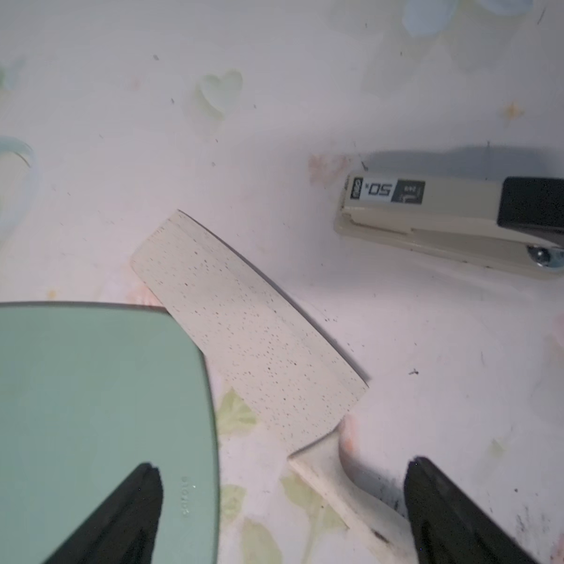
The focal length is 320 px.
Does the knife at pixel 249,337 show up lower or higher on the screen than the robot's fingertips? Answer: higher
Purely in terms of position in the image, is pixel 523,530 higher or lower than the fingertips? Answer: lower
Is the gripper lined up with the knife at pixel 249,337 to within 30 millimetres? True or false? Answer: false
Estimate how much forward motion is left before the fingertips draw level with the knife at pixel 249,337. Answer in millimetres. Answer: 125 millimetres
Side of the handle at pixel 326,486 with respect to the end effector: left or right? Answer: right
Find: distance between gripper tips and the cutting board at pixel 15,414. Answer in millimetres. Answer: 249 millimetres
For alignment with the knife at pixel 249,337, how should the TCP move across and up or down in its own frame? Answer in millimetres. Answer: left: 21 millimetres / down: 43 millimetres
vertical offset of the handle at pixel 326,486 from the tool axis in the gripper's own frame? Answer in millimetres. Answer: down: 115 millimetres
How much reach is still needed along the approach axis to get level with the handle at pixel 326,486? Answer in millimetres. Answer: 71 millimetres
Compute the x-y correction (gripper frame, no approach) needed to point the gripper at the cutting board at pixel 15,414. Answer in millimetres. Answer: left: 199 millimetres / down: 99 millimetres
